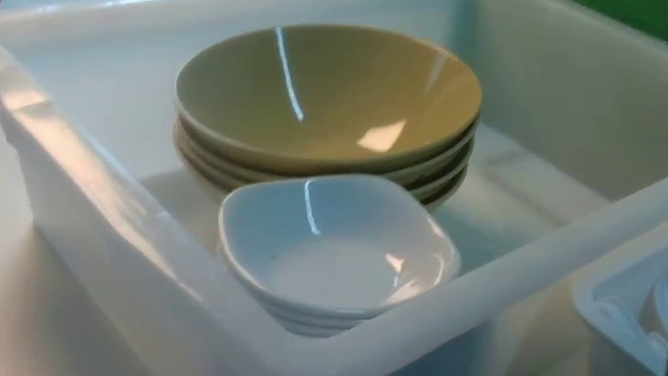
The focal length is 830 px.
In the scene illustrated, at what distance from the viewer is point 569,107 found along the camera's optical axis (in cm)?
78.3

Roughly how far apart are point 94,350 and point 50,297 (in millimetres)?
64

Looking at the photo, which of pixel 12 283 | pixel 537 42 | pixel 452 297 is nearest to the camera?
pixel 452 297

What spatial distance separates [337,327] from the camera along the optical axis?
409mm

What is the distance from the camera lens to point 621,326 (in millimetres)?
478

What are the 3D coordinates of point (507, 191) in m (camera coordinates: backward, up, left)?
(-0.776, -0.003, -0.165)

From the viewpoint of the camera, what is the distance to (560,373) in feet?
1.83

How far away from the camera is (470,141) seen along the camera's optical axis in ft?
1.92

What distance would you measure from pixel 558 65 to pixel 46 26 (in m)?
0.45

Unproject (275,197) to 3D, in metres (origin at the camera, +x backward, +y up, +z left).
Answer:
(-0.499, -0.006, 0.035)

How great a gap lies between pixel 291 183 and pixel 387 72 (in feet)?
0.66

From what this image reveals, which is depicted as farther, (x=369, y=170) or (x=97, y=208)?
(x=369, y=170)

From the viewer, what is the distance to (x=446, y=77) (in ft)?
2.09

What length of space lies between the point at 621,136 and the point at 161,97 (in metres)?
0.41

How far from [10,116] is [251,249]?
154 millimetres

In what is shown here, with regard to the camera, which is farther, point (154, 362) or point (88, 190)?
point (154, 362)

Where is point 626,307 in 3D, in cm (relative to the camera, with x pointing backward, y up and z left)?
(-52.9, -7.9, -19.2)

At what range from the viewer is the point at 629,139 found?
0.73m

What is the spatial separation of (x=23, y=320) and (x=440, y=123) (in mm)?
313

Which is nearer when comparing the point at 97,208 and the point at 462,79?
the point at 97,208

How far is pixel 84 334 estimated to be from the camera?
56.3cm

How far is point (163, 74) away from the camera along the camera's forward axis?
2.267 ft

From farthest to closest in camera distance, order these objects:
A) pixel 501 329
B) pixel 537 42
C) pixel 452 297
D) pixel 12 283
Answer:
pixel 537 42
pixel 12 283
pixel 501 329
pixel 452 297
